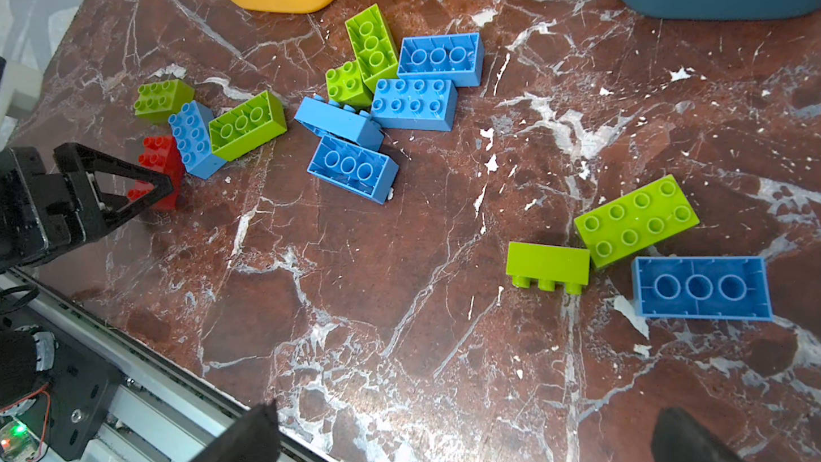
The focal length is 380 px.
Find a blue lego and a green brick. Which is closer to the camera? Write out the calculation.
Blue lego: pixel (412, 105), depth ≈ 29.2 cm
Green brick: pixel (653, 213), depth ≈ 23.0 cm
Comparison: 23.0 < 29.2
Answer: green brick
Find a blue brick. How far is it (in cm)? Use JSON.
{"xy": [680, 286], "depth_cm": 22.2}
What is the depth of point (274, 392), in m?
0.288
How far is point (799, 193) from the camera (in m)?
0.230
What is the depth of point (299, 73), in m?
0.361
